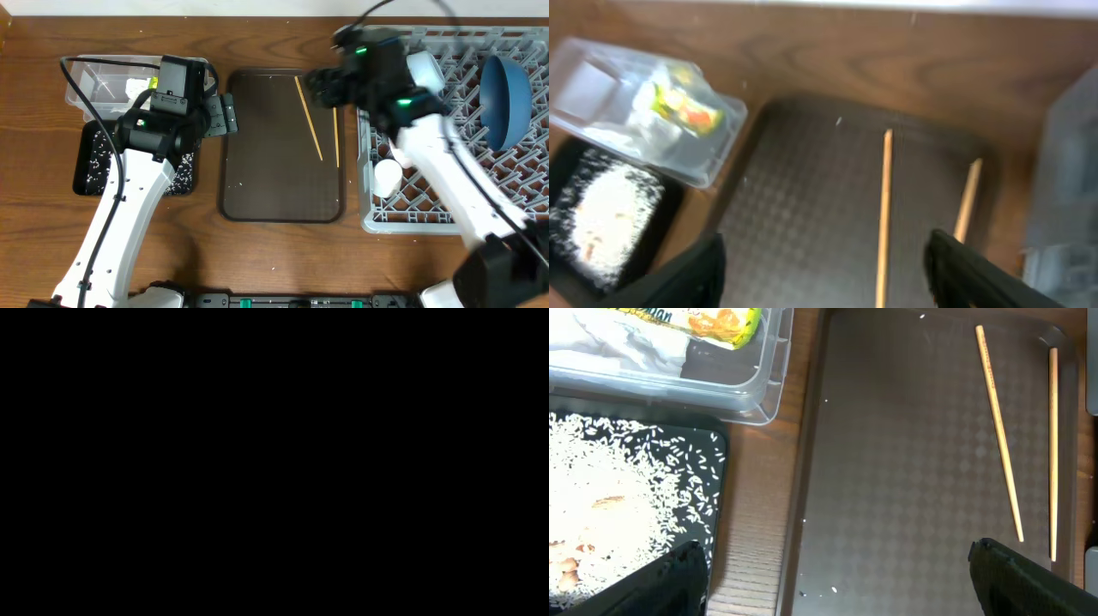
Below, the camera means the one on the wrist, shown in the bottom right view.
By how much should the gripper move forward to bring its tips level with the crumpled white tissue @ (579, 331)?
21.2 centimeters
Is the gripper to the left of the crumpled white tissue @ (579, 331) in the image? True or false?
False
